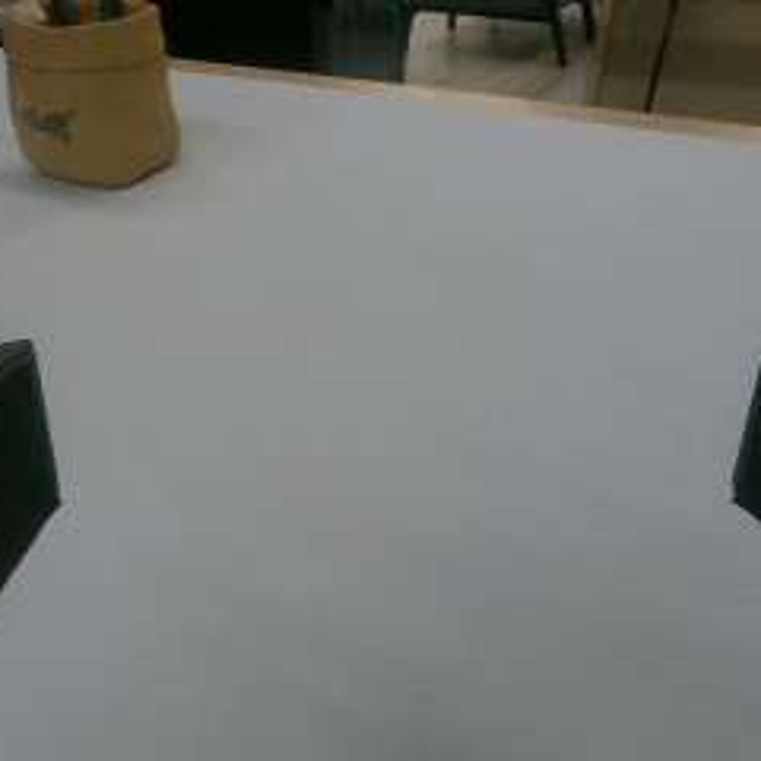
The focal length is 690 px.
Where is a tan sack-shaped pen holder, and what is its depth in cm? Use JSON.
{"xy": [90, 103], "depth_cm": 32.6}
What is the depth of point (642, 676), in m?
0.141
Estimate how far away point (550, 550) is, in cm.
16.8
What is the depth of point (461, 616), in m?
0.154
